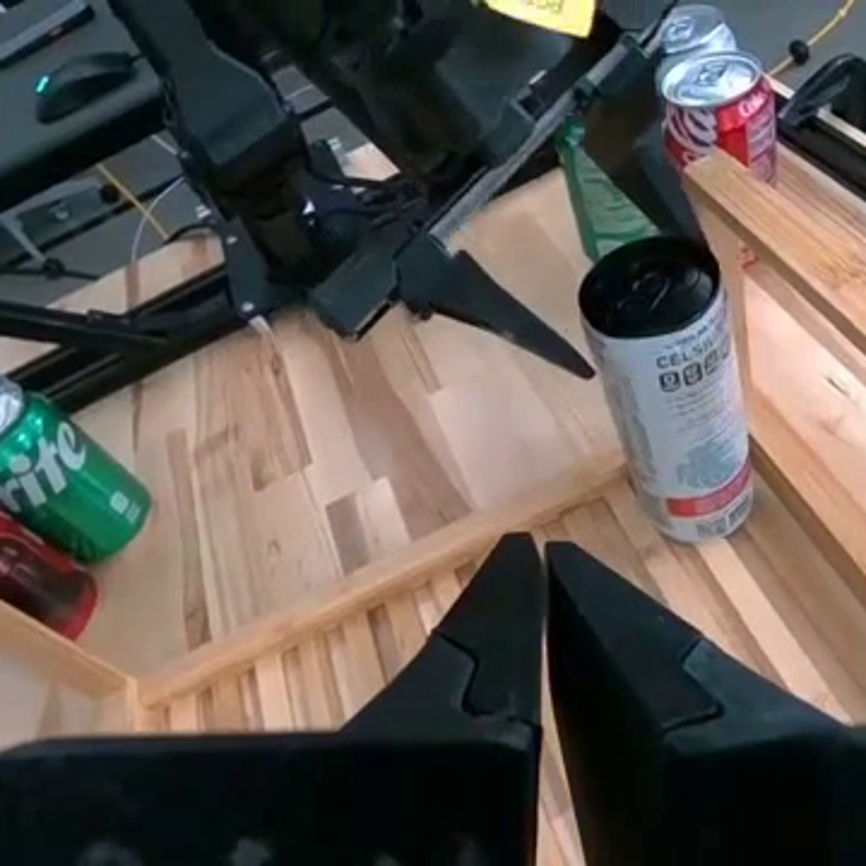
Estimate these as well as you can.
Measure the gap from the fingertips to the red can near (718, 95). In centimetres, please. around 39.4 cm
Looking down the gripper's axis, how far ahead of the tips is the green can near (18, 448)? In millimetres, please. around 318 mm
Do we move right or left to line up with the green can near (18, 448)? left
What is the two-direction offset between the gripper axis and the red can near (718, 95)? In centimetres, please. right: 11.7 cm / up: 7.9 cm
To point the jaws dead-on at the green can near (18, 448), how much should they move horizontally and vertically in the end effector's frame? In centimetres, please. left: 28.1 cm / down: 11.1 cm
